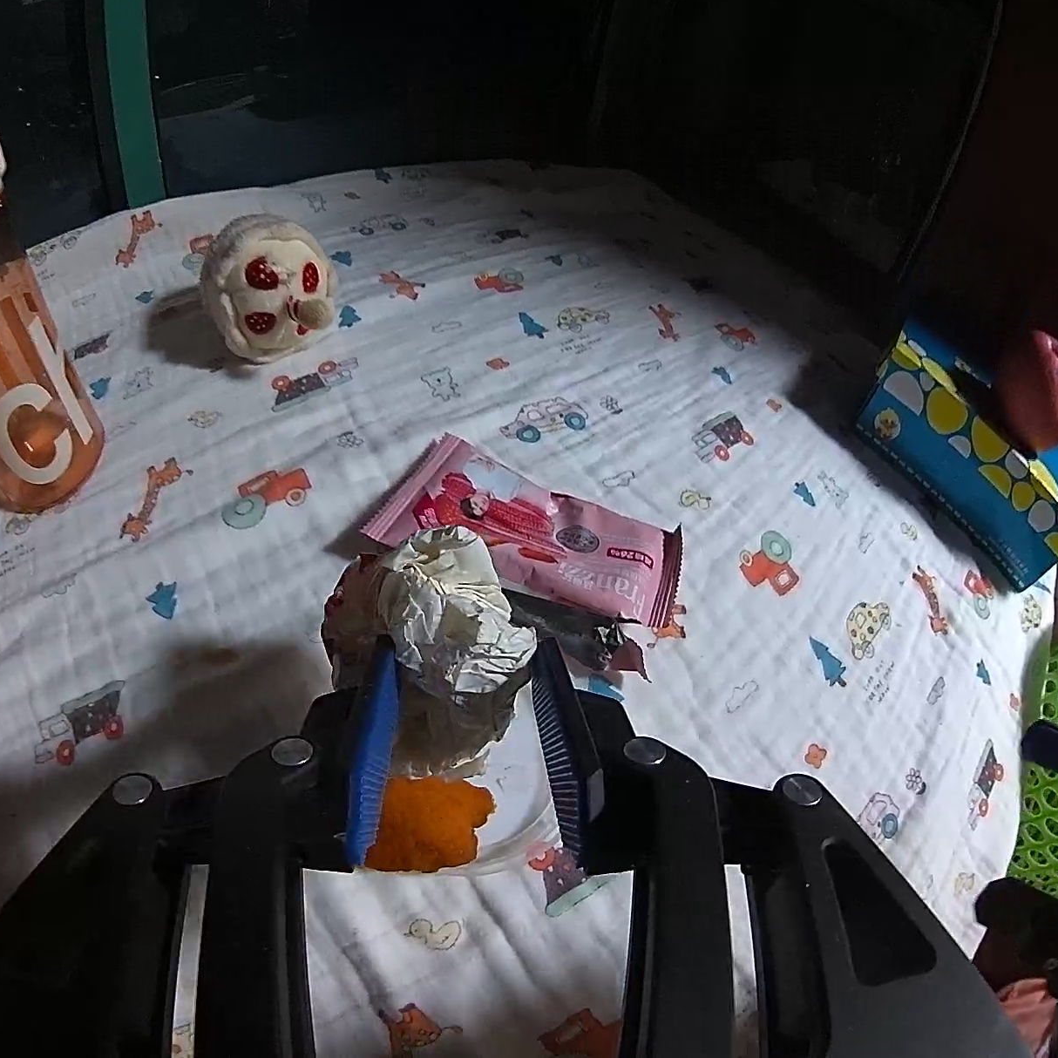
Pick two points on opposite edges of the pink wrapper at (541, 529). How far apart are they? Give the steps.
Actual size ≈ 13.3 cm
Endpoints: (402, 484), (679, 575)
Apparent size = √((679 − 402)² + (575 − 484)²) = 292 px
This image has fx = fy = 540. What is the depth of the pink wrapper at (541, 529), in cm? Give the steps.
Depth = focal length × actual size ÷ apparent size = 540 × 13.3 ÷ 292 = 24.6 cm
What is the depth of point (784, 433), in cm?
31.9
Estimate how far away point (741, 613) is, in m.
0.235
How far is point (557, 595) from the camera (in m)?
0.210
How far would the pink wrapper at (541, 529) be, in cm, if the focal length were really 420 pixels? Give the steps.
Depth = focal length × actual size ÷ apparent size = 420 × 13.3 ÷ 292 = 19.1 cm
